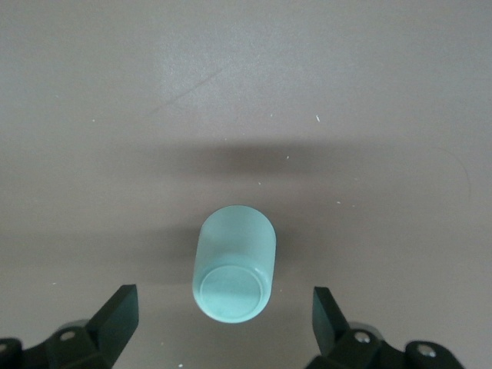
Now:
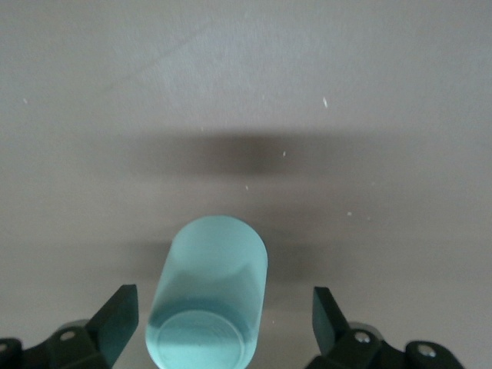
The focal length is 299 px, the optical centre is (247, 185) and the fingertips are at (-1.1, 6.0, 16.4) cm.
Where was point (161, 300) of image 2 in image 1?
[202, 262]
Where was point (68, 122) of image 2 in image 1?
[124, 135]
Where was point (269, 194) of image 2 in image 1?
[276, 188]
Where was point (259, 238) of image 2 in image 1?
[269, 222]
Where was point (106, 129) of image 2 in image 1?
[153, 140]
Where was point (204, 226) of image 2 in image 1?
[229, 213]
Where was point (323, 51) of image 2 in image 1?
[316, 81]
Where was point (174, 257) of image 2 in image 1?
[206, 234]
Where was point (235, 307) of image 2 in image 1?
[256, 264]
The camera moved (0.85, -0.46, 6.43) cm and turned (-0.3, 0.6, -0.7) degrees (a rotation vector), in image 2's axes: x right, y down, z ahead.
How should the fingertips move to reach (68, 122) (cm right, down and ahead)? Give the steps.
Match in image 1: (124, 135)
Lens distortion: small
With the camera's turn undone = (124, 135) rotated by (0.3, -0.6, 0.7) degrees = (121, 132)
Disparity in x = 121 − 68 = 53 px
Pixels from centre = 121 − 247 = -126 px
Depth = (focal length × move right − pixels from centre × move ahead) / disparity = (299 × 0.85 − (-126) × 6.43) / 53 = (254.15 − (-810.18)) / 53 = 1064.33 / 53 = 20.1 cm
Right of the camera ≈ -12.3 cm
Down from the camera ≈ -4.3 cm
From the fingertips = (right, down, depth) − fingertips = (-12.3, -4.3, 20.1) − (-1.1, 6.0, 16.4) = (-11.2, -10.3, 3.7) cm
Between the fingers? no
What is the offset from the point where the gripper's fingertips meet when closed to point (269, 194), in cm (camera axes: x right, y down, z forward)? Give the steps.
Match in image 1: (276, 188)
Lens distortion: small
With the camera's turn undone = (276, 188) rotated by (0.3, -0.6, 0.7) degrees = (273, 187)
Disparity in y = 187 − 194 = -7 px, too small to triangulate
Depth ≈ 21.0 cm
Right of the camera = (x − centre x) × depth / focal length = (269 − 247) × 21.0 / 299 = 1.5 cm
Down from the camera = (y − centre y) × depth / focal length = (194 − 185) × 21.0 / 299 = 0.6 cm
From the fingertips = (right, down, depth) − fingertips = (1.5, 0.6, 21.0) − (-1.1, 6.0, 16.4) = (2.6, -5.4, 4.6) cm
Between the fingers? no
